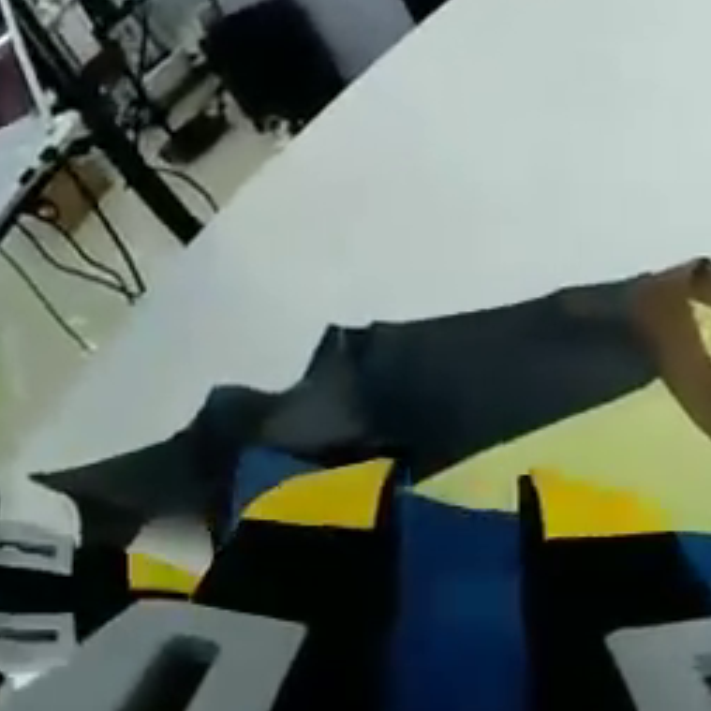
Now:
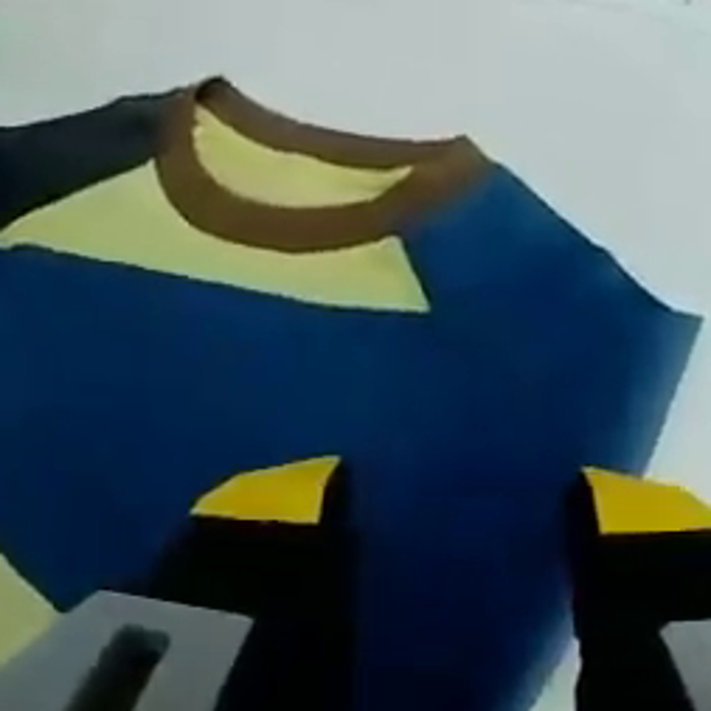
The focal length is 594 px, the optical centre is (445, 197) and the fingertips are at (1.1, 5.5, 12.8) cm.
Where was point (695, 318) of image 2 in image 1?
out of view
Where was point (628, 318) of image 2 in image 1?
out of view
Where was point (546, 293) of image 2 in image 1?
out of view
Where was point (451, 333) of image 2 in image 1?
out of view
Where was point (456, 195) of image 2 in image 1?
out of view
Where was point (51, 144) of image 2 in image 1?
[498, 362]
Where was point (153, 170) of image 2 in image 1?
[665, 393]
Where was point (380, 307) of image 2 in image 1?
out of view
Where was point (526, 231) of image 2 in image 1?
out of view
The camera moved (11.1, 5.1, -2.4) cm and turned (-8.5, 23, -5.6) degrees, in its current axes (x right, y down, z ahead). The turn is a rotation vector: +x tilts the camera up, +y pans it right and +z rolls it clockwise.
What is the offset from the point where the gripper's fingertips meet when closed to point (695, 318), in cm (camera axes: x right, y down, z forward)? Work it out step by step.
Match in image 1: out of view, so can't triangulate
Estimated depth ≈ 16.6 cm
Right of the camera ≈ 7.6 cm
Down from the camera ≈ 3.7 cm
From the fingertips = (right, down, depth) − fingertips = (7.6, 3.7, 16.6) − (1.1, 5.5, 12.8) = (6.5, -1.8, 3.8) cm
If I closed now, would that point be between the fingertips? no
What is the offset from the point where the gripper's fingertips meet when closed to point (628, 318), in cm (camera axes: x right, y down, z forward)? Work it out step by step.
Match in image 1: out of view, so can't triangulate
Estimated depth ≈ 16.7 cm
Right of the camera ≈ 5.4 cm
Down from the camera ≈ 3.6 cm
From the fingertips = (right, down, depth) − fingertips = (5.4, 3.6, 16.7) − (1.1, 5.5, 12.8) = (4.3, -1.9, 3.9) cm
If I closed now, would that point be between the fingertips? no
